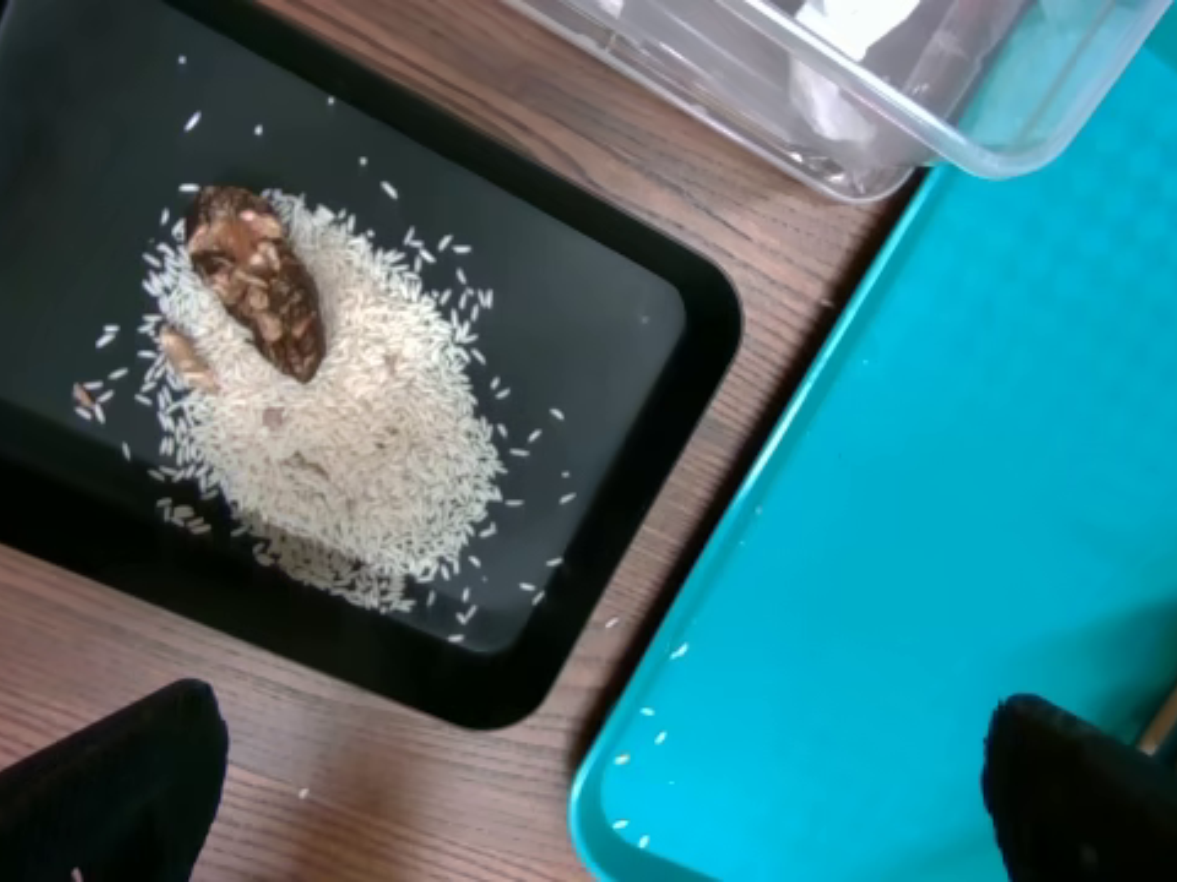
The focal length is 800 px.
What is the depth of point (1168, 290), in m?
0.324
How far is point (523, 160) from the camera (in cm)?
28.0
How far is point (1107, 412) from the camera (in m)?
0.333
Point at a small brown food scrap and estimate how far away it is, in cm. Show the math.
Position in the image: (248, 265)
Edge pixels: (205, 187), (310, 375)
Size in the image = √((310 - 205)² + (375 - 187)²) = 215 px
Real size ≈ 7.0 cm
Distance from the camera = focal length × real size / size in the image = 800 × 7.0 / 215 = 26.0 cm
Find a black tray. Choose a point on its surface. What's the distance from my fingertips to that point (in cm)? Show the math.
Where the fingertips would meet: pixel (600, 724), depth ≈ 9.5 cm
Black tray: pixel (8, 148), depth ≈ 25.9 cm
Ahead = object depth - fingertip depth = 25.9 - 9.5 = 16.4 cm
Right of the fingertips ≈ -19.6 cm
Down from the fingertips ≈ -13.1 cm
Total distance = √(ahead² + right² + down²) = √(16.4² + (-19.6)² + (-13.1)²) = 28.7 cm
